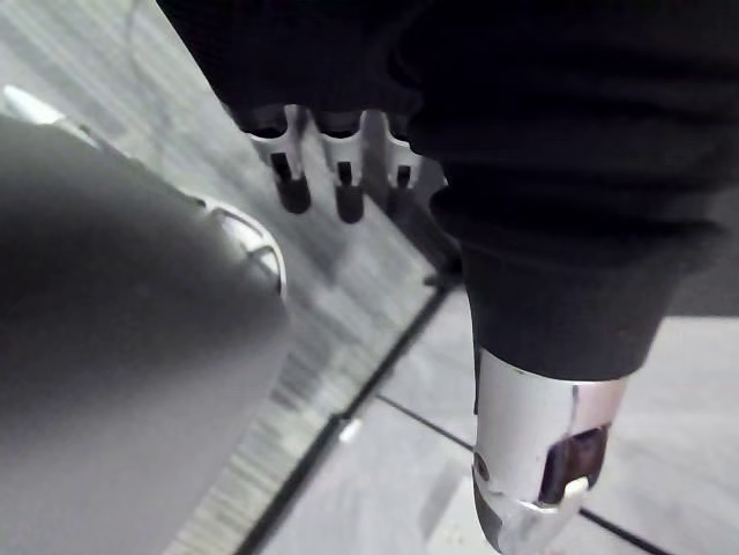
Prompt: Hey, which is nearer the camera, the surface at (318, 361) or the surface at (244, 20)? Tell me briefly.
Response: The surface at (244, 20) is in front.

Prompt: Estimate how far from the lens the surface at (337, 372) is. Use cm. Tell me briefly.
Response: About 66.0 cm from the camera.

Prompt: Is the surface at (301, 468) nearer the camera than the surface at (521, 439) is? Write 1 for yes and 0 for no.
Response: 0

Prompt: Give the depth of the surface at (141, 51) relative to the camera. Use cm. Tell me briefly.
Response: Estimated at 54.2 cm.

